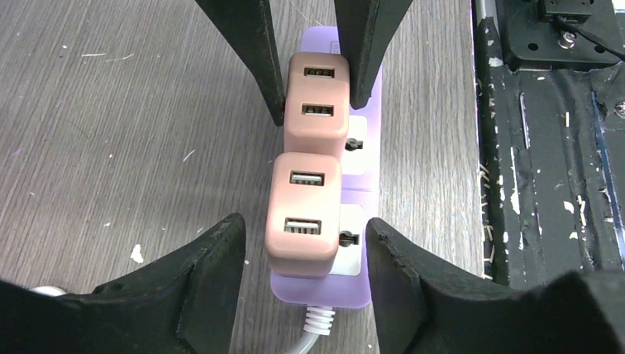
Q1. depth check: the spot at x=523, y=127 vs the spot at x=315, y=141, which is farther
A1. the spot at x=523, y=127

Q2. depth check: the spot at x=116, y=234 vs the spot at x=47, y=68, which is farther
A2. the spot at x=47, y=68

Q3. How far away from the viewer does the spot at x=80, y=116 sit? No need to be exact.
A3. 236 mm

Q4. Give me the direct distance from the spot at x=239, y=131 to the spot at x=116, y=234. No need to be exact.
A4. 94 mm

Q5. Checking: how far is the spot at x=239, y=131 from my camera right now? No need to be exact.
A5. 226 mm

